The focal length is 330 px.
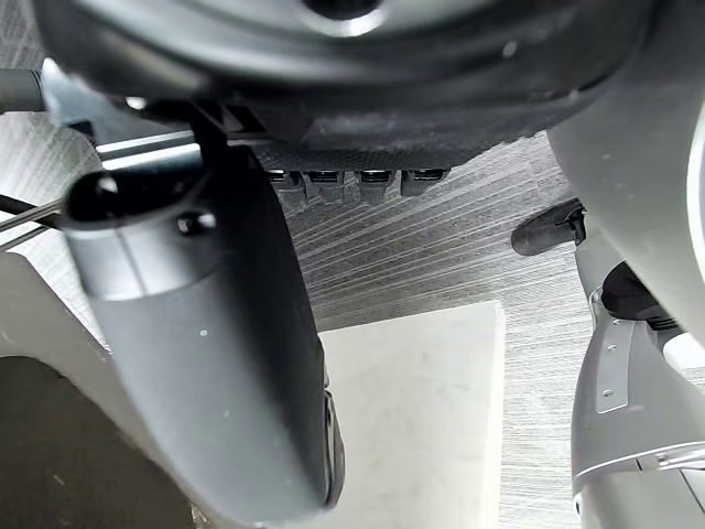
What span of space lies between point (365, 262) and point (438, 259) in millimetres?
186

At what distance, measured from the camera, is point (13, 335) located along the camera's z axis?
211mm

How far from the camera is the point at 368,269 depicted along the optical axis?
0.831m

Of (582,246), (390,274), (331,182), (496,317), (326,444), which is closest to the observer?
(326,444)

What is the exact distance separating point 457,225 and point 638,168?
0.615 m

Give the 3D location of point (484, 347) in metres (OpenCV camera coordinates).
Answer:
(0.224, 0.142, 0.585)

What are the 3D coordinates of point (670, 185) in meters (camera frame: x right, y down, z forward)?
(0.071, -0.019, 0.074)

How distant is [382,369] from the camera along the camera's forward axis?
0.649m

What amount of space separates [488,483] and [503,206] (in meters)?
0.453

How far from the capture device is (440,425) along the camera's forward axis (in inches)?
19.32

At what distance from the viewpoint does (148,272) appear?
0.139 ft

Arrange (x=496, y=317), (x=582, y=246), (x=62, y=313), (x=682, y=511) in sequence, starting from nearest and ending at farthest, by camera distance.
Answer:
(x=682, y=511) → (x=62, y=313) → (x=582, y=246) → (x=496, y=317)

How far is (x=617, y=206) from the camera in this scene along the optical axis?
93 mm

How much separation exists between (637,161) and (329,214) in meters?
0.727

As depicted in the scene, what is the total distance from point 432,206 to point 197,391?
0.664 m

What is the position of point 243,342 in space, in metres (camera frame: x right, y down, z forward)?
(-0.017, 0.011, 0.050)

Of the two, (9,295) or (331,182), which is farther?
(9,295)

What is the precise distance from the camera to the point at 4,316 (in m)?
0.212

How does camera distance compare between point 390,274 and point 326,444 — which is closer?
point 326,444

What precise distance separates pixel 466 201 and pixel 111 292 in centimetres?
66.0

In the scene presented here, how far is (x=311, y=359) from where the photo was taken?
0.070 m

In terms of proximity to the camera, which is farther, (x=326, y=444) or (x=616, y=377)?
(x=616, y=377)

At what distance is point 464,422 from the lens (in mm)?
478
